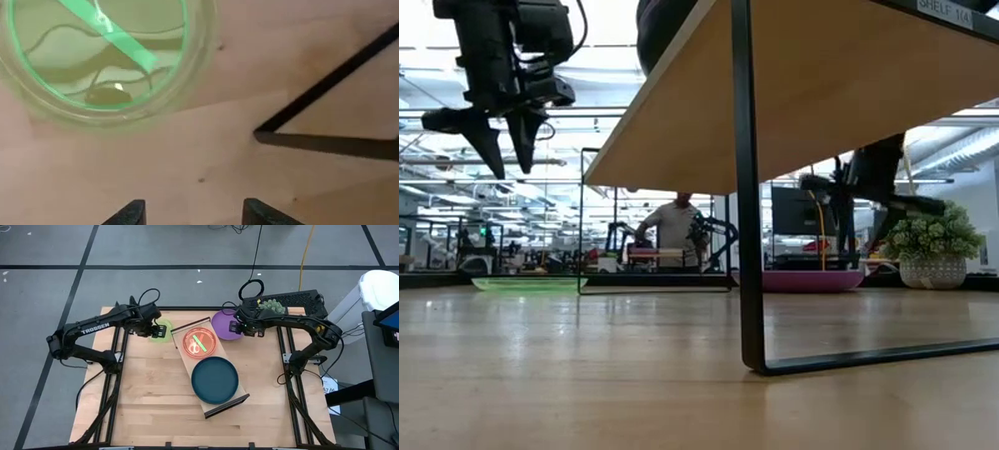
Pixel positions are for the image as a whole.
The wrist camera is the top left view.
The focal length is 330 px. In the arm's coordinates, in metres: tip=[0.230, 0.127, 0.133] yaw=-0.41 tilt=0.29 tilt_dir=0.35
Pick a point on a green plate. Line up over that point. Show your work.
Green plate: at (95, 42)
Where the gripper would land: (141, 155)
Gap right in the picture ≈ -0.031 m
Gap up in the picture ≈ 0.082 m
Picture right, in the arm's axes = (cos(yaw), sin(yaw)) = (cos(-0.41), sin(-0.41)) = (0.917, -0.399)
Picture up, in the arm's axes = (-sin(yaw), cos(yaw)) = (0.399, 0.917)
Move = gap right · picture right + gap up · picture up = -0.031 · (0.917, -0.399) + 0.082 · (0.399, 0.917) = (0.004, 0.088) m
New position = tip + move = (0.230, 0.127) + (0.004, 0.088) = (0.234, 0.215) m
Distance to move = √(0.004² + 0.088²) = 0.088 m
Lined up before the move (within 0.02 m)? 0.088 ≥ 0.02, so no
